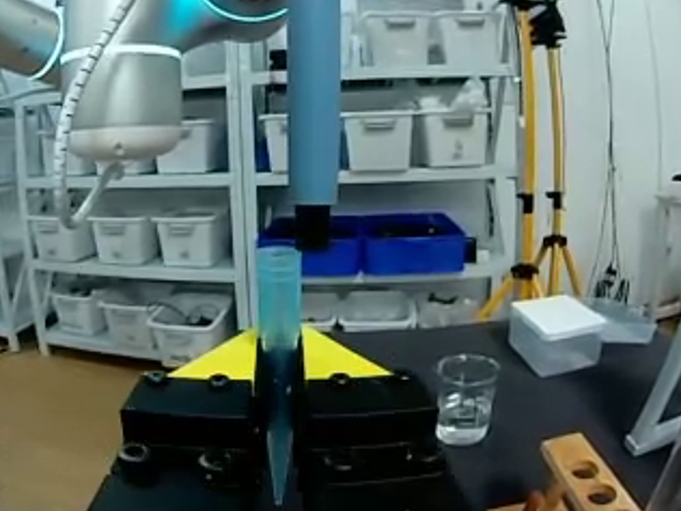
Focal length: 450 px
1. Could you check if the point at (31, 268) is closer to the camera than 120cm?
no
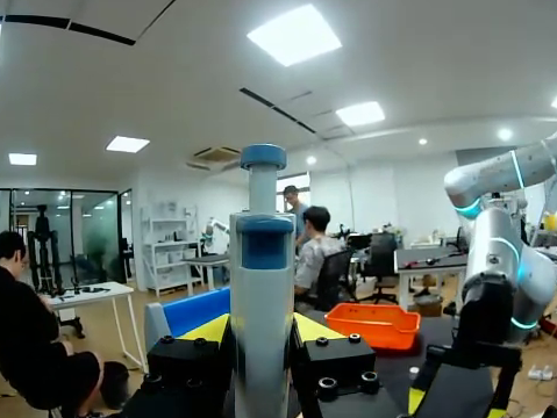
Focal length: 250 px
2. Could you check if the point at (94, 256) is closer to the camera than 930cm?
yes
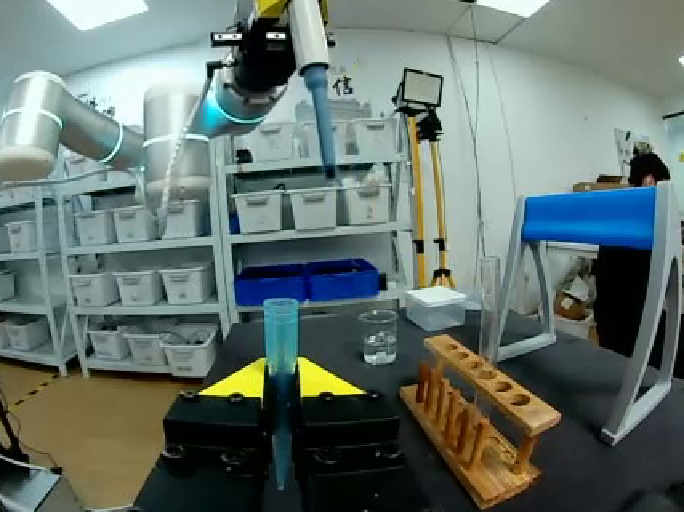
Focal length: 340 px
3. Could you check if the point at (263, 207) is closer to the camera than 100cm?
no
